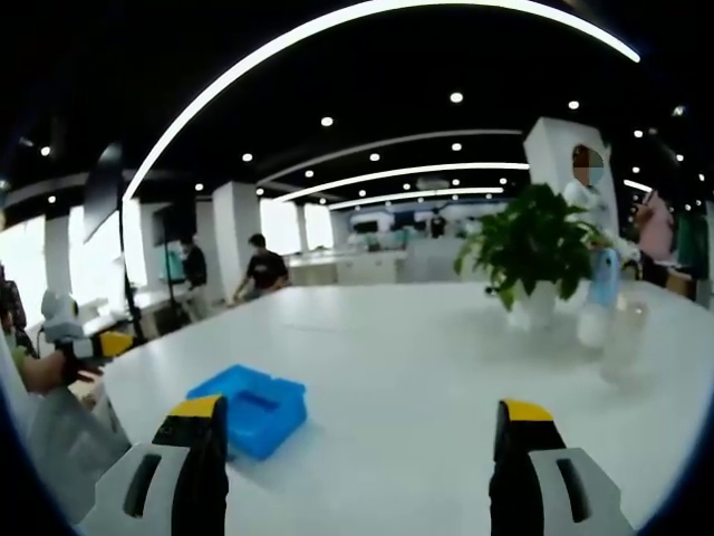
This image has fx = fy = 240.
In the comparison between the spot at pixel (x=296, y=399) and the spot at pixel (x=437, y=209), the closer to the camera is the spot at pixel (x=296, y=399).
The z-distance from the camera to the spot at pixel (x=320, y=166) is 403.0 cm.
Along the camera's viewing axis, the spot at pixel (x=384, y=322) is 67.2 cm out.
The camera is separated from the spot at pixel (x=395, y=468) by 20.1 cm.
